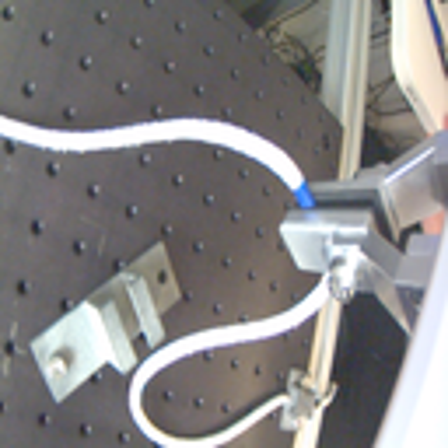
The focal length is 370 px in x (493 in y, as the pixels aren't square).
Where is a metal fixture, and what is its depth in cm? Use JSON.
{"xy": [103, 330], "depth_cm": 17.7}
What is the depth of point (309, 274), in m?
0.311
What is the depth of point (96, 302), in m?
0.190
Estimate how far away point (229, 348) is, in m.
0.256
